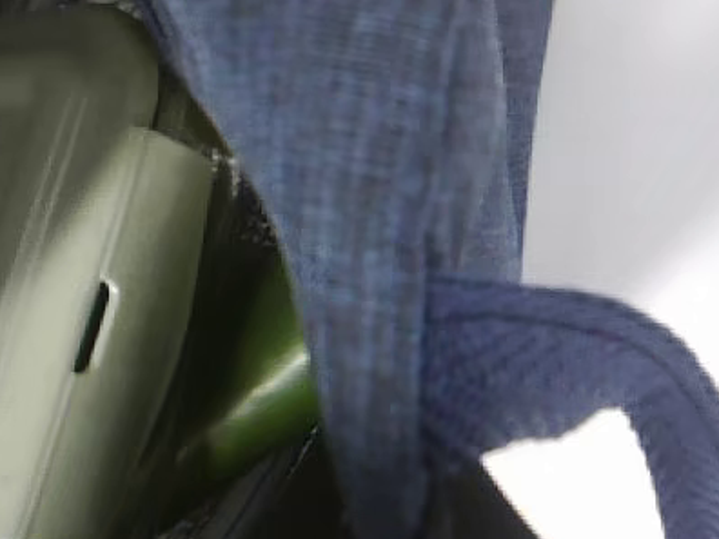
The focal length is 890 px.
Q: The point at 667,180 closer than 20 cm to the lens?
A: nope
